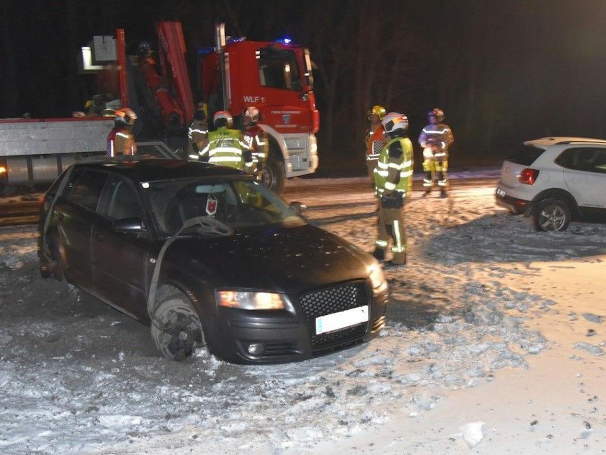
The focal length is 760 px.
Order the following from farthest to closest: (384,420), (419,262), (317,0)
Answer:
1. (317,0)
2. (419,262)
3. (384,420)

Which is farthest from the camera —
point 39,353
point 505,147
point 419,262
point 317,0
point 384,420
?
point 505,147

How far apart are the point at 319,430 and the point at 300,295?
1.16m

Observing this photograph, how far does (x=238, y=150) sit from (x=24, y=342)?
17.4ft

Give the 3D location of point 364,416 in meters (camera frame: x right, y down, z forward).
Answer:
(0.40, 1.22, 4.90)

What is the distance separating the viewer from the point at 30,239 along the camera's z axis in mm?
10752

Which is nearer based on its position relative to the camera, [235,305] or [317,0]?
[235,305]

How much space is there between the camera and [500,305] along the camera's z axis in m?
7.42

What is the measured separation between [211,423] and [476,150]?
32505 mm

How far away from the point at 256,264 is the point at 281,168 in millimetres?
9151

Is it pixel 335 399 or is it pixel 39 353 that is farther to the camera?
pixel 39 353

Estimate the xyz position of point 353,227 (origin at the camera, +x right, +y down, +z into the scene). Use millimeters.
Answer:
(799, 4, 11842)

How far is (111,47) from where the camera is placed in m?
13.8

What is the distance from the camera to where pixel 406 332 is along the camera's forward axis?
6.65m

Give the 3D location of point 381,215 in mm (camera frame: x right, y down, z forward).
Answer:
(980, -153, 9405)

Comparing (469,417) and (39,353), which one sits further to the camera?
(39,353)

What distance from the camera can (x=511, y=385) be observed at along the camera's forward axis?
5342mm

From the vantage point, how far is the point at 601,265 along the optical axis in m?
9.06

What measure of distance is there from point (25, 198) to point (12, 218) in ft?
9.21

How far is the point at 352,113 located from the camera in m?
33.4

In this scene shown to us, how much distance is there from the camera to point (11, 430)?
4.77 meters

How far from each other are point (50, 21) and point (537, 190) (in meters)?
25.4

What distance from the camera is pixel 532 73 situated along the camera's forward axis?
1583 inches
